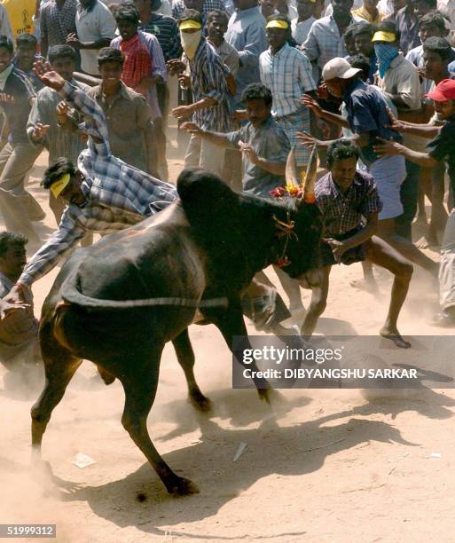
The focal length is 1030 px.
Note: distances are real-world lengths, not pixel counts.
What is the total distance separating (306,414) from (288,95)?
175 inches

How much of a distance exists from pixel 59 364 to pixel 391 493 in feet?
6.50

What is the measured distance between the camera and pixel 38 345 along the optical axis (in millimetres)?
7512

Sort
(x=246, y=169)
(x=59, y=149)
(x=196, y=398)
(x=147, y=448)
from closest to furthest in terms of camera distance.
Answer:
1. (x=147, y=448)
2. (x=196, y=398)
3. (x=246, y=169)
4. (x=59, y=149)

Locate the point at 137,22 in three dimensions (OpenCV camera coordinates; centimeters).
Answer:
(-96, -266, 1102)

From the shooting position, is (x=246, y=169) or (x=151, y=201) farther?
(x=246, y=169)

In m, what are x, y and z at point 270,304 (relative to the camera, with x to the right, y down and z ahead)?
(0.30, 0.24, 7.27)

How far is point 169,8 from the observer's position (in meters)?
14.2

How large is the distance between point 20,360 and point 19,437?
985 millimetres

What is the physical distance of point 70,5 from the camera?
1245 centimetres

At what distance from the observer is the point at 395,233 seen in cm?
868

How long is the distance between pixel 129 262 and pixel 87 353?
55 cm

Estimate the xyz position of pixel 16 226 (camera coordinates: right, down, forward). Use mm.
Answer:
(-2227, -473, 10859)

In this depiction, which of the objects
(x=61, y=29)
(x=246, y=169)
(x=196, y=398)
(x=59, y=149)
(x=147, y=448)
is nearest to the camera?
(x=147, y=448)

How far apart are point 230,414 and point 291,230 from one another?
130cm

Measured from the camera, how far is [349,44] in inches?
429

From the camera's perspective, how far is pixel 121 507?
5.64 m

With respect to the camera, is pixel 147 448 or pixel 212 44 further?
pixel 212 44

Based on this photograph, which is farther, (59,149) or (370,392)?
(59,149)

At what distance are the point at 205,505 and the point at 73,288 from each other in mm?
1378

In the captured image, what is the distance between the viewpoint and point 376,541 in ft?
16.6

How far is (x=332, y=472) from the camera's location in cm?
584

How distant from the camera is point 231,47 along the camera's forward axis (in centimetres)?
1121
